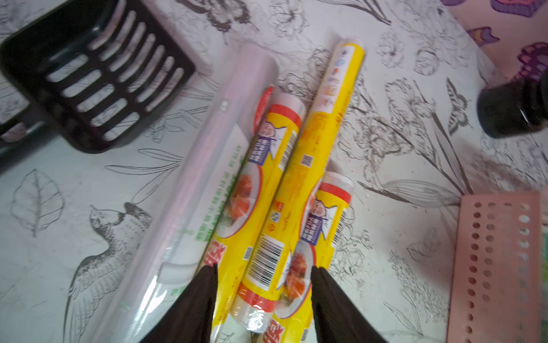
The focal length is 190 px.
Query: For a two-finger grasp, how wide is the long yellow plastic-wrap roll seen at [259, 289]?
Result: The physical width of the long yellow plastic-wrap roll seen at [259, 289] comes out to 36 mm.
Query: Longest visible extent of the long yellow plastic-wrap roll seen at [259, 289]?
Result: The real-world length of the long yellow plastic-wrap roll seen at [259, 289] comes to approximately 303 mm.
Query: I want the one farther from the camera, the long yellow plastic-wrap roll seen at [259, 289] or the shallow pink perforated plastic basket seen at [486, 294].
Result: Between the shallow pink perforated plastic basket seen at [486, 294] and the long yellow plastic-wrap roll seen at [259, 289], the one that lies farther from the camera is the shallow pink perforated plastic basket.
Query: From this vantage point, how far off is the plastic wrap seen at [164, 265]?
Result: In camera coordinates, the plastic wrap seen at [164, 265] has a depth of 140 mm.
